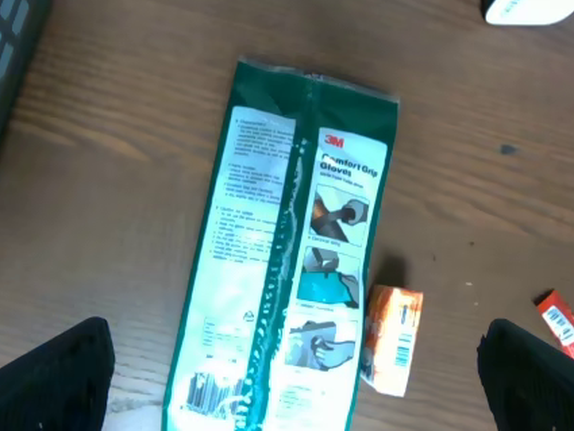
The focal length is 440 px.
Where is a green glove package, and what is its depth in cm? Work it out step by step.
Pixel: (265, 368)
Edges: (198, 244), (366, 270)
Span in pixels = √((366 − 198)² + (270 − 244)²) = 170 px
Real span ≈ 12.9 cm
Depth = focal length × real span ÷ span in pixels = 440 × 12.9 ÷ 170 = 33.4 cm
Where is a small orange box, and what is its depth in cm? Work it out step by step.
Pixel: (393, 303)
Edges: (379, 393), (398, 288)
Span in pixels = √((398 − 379)² + (393 − 288)²) = 107 px
Real span ≈ 7.6 cm
Depth = focal length × real span ÷ span in pixels = 440 × 7.6 ÷ 107 = 31.3 cm
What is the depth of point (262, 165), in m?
0.331
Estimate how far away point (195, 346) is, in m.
0.309
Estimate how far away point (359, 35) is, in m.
0.410
